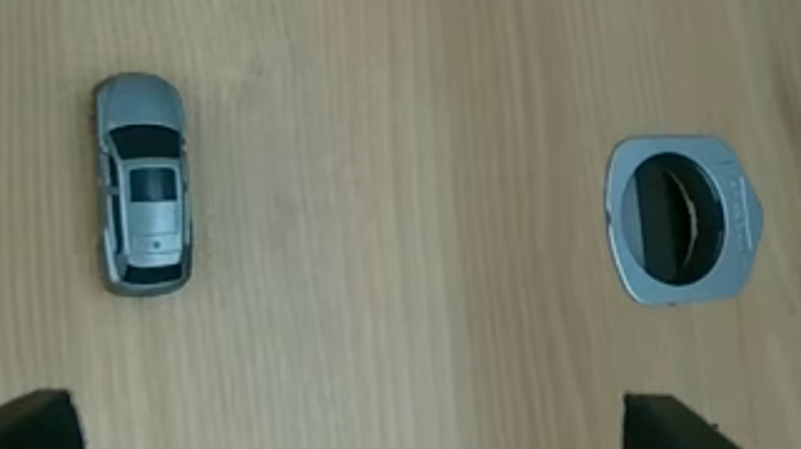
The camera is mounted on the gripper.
(1) Planning a pinch grasp on the car @ 143,180: how wide is it?
Solution: About 2.5 centimeters
(2) Please estimate the real-world length of the car @ 143,180, taking its longest visible dimension.
Solution: About 6.9 centimeters
